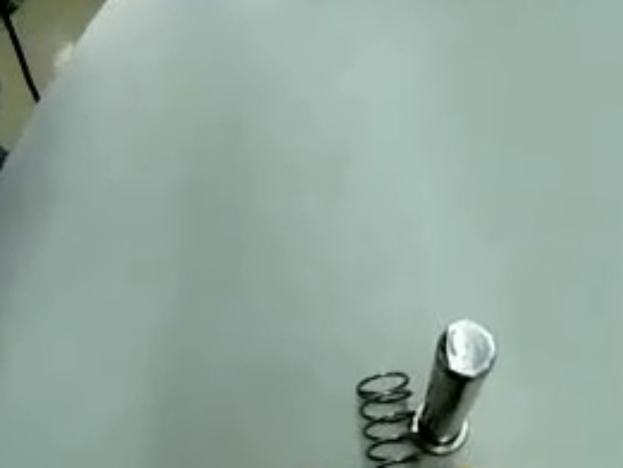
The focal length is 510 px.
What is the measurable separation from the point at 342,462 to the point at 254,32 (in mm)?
239

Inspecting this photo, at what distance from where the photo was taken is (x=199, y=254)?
0.182 m

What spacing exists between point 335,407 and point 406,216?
0.076 meters

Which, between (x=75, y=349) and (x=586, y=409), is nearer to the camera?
(x=586, y=409)

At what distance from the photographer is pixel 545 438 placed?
0.125 m

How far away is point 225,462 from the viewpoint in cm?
13.4

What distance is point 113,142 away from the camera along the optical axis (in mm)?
231

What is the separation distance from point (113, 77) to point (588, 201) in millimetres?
257

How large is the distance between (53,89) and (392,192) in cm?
22.3

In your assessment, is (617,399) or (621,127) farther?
(621,127)

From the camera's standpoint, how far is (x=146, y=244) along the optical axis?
0.188 metres

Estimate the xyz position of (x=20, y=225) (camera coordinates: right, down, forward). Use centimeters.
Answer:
(-13.5, -0.4, 20.5)

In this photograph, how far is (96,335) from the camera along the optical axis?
16.5cm

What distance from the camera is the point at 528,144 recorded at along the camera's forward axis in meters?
0.199

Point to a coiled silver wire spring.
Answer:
[392, 464]

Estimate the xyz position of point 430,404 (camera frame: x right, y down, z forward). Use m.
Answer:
(0.026, 0.039, 0.108)

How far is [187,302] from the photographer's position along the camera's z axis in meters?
0.170

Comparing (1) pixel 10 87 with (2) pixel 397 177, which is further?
(1) pixel 10 87
